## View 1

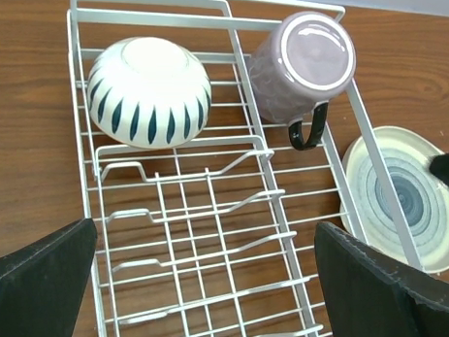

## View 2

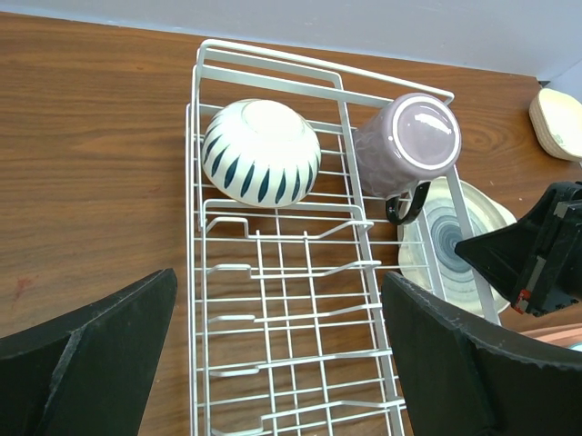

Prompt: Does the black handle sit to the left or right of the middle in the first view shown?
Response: right

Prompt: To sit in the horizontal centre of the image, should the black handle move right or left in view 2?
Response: left

